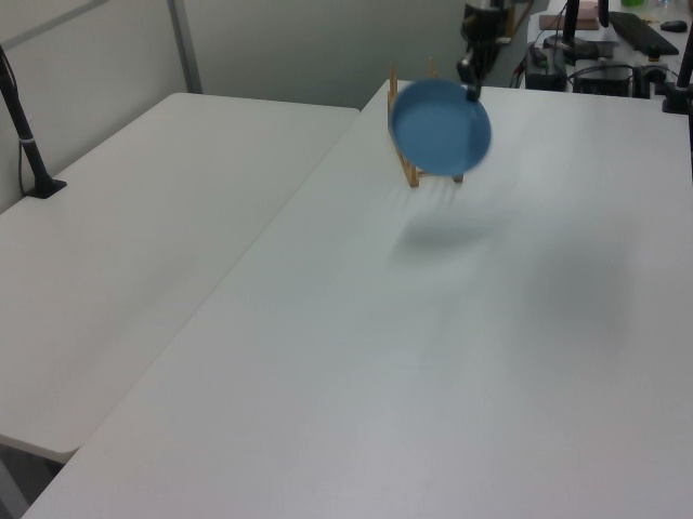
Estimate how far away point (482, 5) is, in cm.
109.2
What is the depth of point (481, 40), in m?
1.136
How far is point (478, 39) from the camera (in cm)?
113.7
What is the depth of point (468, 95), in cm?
123.5
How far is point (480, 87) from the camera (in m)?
1.230
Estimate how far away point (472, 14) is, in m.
1.121
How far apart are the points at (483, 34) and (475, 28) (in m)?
0.016
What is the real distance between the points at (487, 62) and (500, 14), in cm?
9.5
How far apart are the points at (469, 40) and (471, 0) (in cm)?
7.0
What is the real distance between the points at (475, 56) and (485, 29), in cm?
5.0
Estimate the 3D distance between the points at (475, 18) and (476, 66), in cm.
8.7
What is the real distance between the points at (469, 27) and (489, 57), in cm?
8.2
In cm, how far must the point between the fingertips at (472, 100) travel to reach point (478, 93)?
2.3
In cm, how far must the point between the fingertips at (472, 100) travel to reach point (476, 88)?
3.3
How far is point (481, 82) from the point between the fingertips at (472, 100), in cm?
3.8
